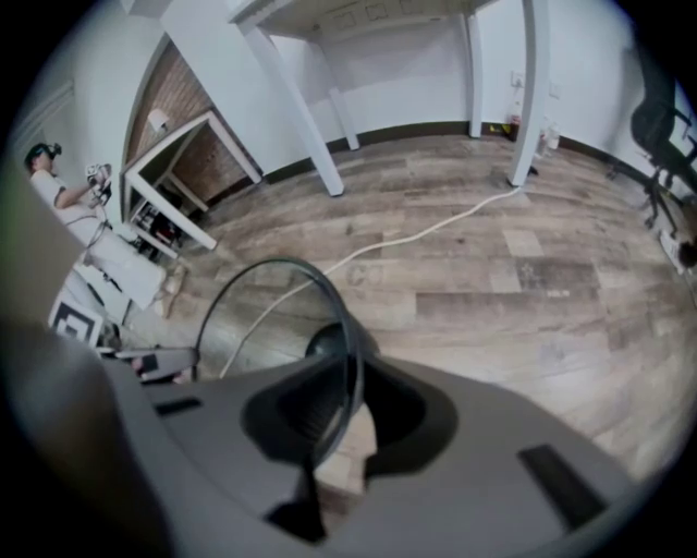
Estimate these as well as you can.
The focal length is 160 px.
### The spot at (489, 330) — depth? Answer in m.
approximately 0.288 m

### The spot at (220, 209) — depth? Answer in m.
approximately 1.332 m

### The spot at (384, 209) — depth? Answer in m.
approximately 0.553 m

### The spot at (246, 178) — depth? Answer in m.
approximately 1.245 m

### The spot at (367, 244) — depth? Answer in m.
approximately 0.501 m

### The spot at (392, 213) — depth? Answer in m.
approximately 0.535 m

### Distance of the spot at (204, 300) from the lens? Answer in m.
approximately 0.681 m

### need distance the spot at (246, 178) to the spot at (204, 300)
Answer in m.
approximately 1.205 m

